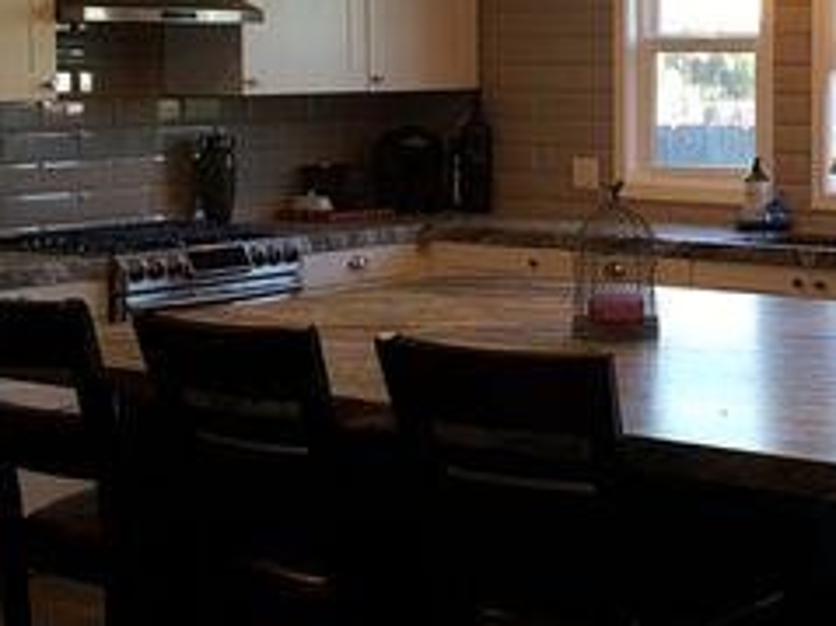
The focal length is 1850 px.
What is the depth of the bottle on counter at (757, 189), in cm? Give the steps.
Edges: (760, 155), (753, 224)
Real size ≈ 22.2 cm
Size in pixels = √((760 - 753)² + (224 - 155)²) = 69 px
Depth = focal length × real size / size in pixels = 1850 × 22.2 / 69 = 595.2 cm
